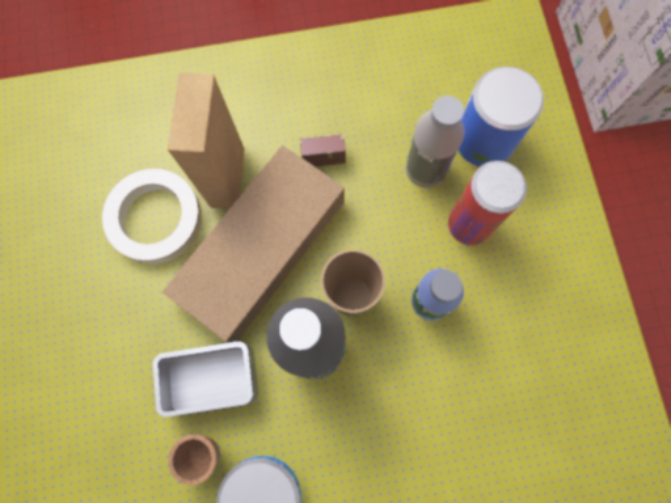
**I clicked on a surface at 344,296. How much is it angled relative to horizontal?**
Around 0 degrees.

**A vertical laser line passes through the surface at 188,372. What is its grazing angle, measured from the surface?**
Around 90 degrees.

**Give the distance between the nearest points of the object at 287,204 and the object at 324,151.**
Around 6 mm.

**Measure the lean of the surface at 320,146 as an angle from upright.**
Around 89 degrees.

